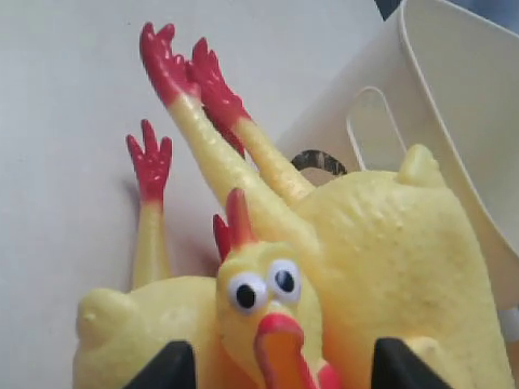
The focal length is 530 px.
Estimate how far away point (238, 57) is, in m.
0.406
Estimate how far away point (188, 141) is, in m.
0.214
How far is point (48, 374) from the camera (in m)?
0.231
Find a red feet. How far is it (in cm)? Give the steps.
Location: (150, 163)
Endpoints: (149, 121), (149, 200)
Apparent size = 200 - 121 = 79 px
Physical size ≈ 4.4 cm
Depth = focal length * physical size / apparent size = 530 * 4.4 / 79 = 29.5 cm
